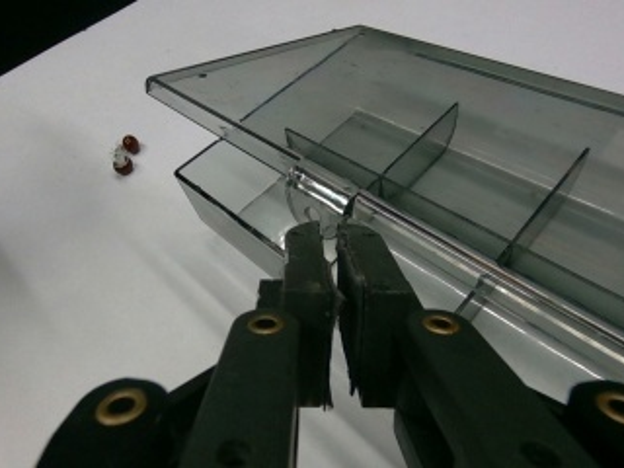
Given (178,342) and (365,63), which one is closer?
(178,342)

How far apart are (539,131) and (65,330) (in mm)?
233

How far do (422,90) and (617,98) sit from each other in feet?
0.273

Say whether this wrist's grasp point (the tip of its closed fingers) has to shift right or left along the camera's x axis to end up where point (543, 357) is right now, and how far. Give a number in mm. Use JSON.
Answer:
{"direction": "right", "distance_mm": 74}

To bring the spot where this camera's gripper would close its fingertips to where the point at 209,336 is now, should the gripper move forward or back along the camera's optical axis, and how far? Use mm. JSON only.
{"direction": "forward", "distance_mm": 68}

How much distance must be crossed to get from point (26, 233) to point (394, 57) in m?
0.228

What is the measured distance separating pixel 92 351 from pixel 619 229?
231mm

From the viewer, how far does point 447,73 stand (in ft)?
0.651

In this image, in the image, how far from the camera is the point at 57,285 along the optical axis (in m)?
0.211

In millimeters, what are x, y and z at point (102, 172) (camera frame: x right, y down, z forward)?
(-133, -39, 261)

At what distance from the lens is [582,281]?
13.2 cm

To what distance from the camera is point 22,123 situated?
31.5 centimetres

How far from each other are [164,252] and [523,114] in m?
0.180

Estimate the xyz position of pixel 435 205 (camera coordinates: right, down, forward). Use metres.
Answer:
(0.048, -0.011, 0.167)

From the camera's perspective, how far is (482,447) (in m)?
0.047

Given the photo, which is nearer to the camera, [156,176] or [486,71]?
[486,71]

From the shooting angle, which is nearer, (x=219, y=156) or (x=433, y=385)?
(x=433, y=385)

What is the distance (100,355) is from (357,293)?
0.506ft

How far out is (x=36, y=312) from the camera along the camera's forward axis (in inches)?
7.99

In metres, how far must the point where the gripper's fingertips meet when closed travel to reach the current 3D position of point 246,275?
0.092

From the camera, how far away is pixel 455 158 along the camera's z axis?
21.8cm

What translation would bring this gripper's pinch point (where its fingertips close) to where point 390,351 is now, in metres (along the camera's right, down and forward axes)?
(0.010, 0.014, -0.038)

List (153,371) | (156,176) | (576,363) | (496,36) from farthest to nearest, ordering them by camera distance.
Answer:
(496,36) > (156,176) > (153,371) > (576,363)

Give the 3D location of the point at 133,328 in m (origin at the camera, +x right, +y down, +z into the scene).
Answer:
(-0.081, 0.043, 0.189)

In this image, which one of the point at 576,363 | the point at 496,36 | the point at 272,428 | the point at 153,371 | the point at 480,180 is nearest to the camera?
the point at 272,428

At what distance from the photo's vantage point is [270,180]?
8.72 inches

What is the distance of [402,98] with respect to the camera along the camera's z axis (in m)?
0.228
